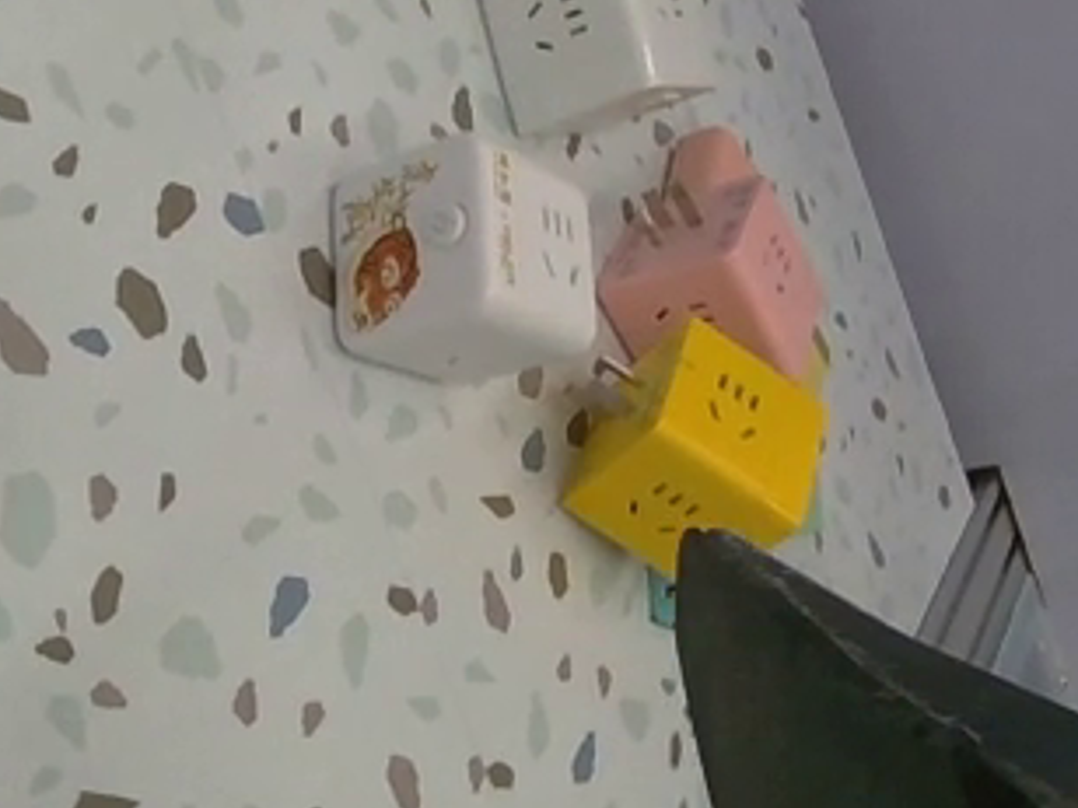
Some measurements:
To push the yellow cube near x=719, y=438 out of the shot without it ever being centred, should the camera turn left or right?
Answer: left
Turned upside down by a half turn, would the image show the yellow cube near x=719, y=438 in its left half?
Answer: yes
